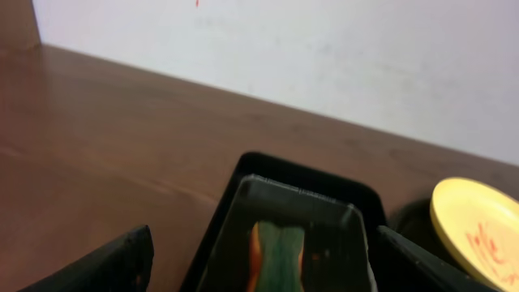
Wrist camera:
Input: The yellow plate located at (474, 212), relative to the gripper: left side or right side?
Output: right
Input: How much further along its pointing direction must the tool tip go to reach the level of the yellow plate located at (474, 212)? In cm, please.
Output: 22.9 centimeters
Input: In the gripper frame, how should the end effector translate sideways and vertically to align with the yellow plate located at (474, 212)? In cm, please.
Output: right by 31.1 centimeters, down by 18.0 centimeters
